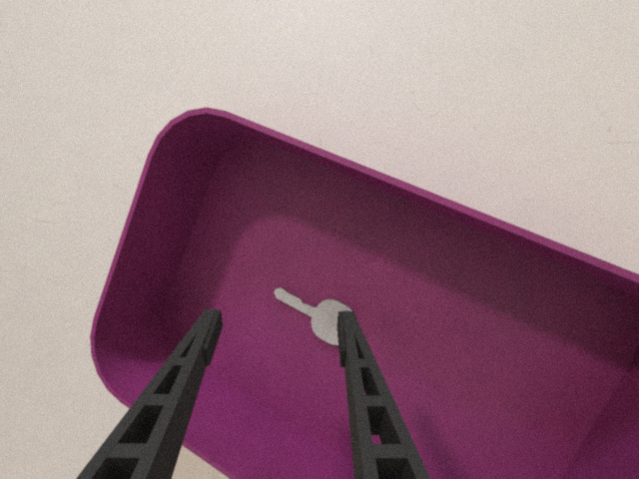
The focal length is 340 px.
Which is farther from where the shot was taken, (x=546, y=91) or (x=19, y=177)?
(x=19, y=177)

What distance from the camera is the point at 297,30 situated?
0.208 m

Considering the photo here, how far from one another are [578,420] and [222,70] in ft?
0.953

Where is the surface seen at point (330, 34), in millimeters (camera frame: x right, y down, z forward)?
(7, -124, 203)

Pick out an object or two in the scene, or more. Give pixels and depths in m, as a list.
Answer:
- bin (417, 287): 0.192 m
- key (319, 313): 0.205 m

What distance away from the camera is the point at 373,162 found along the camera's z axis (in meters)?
0.199

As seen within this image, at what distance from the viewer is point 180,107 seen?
0.763 feet

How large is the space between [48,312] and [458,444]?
1.036 ft

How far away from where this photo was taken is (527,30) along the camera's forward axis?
0.175 meters

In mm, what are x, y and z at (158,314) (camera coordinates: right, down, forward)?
(-112, 52, 233)

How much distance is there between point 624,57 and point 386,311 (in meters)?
0.175

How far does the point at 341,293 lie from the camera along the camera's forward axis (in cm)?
20.4

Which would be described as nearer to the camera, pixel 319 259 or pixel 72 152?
pixel 319 259

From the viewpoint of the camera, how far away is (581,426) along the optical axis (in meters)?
0.173

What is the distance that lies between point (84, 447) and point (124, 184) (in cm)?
21.3

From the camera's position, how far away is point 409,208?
0.629ft

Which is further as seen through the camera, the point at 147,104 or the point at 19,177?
the point at 19,177

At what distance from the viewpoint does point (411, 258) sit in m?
0.192
